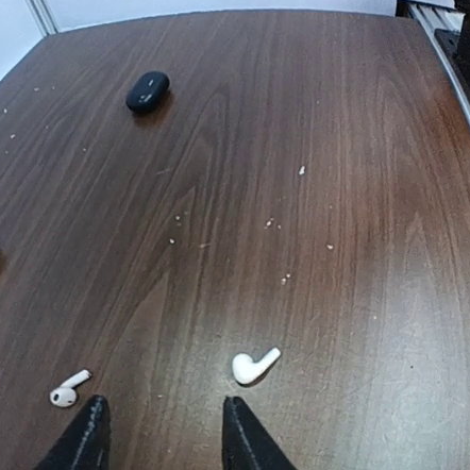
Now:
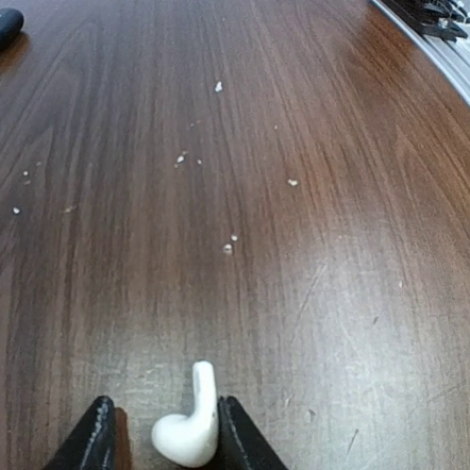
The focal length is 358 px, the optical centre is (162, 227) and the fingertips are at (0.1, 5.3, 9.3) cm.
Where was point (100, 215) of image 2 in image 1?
[220, 252]
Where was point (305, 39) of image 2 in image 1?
[374, 126]
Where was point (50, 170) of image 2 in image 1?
[193, 218]
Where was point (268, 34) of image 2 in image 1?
[347, 121]
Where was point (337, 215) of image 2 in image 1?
[350, 270]
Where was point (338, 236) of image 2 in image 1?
[346, 283]
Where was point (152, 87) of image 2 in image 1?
[259, 166]
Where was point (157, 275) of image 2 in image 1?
[245, 290]
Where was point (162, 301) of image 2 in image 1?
[244, 303]
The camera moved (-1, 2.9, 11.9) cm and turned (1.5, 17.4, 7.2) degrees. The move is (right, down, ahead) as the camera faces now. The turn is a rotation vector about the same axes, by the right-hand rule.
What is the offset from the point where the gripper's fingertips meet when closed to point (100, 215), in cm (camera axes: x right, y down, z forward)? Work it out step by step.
In image 1: (220, 252)
Lens distortion: small
Corrected for the turn = (220, 252) rotated by (-1.5, -17.4, -7.2) degrees = (114, 261)
Shift in y = 261 − 215 = 46 px
Pixels from centre = 261 − 227 = 34 px
Depth = (focal length × move down − pixels from centre × move ahead) ÷ shift = (358 × 2.9 − 34 × 11.9) ÷ 46 = (1038.2 − 404.6) ÷ 46 = 633.6 ÷ 46 = 13.8 cm
Right of the camera = (x − centre x) × depth ÷ focal length = (100 − 162) × 13.8 ÷ 358 = -2.4 cm
Down from the camera = (y − centre y) × depth ÷ focal length = (215 − 227) × 13.8 ÷ 358 = -0.5 cm
From the fingertips = (right, down, depth) − fingertips = (-2.4, -0.5, 13.8) − (0.1, 5.3, 9.3) = (-2.5, -5.8, 4.5) cm
Between the fingers? no
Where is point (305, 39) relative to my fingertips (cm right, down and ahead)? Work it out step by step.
In image 1: (374, 126)
Lens distortion: too large to triangulate
Depth ≈ 21.9 cm
Right of the camera ≈ 10.3 cm
Down from the camera ≈ -13.5 cm
From the fingertips = (right, down, depth) − fingertips = (10.3, -13.5, 21.9) − (0.1, 5.3, 9.3) = (10.2, -18.8, 12.6) cm
Between the fingers? no
